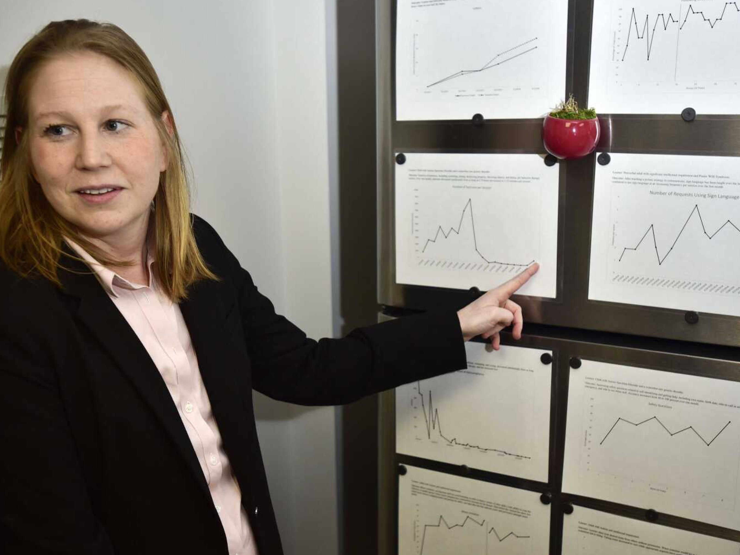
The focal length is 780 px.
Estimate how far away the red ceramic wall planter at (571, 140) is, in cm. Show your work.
Endpoints: (542, 137), (599, 137)
Physical span: about 9.0 cm
Apparent span = 599 - 542 = 57 px
Depth = focal length * physical span / apparent span = 780 * 9.0 / 57 = 123.2 cm
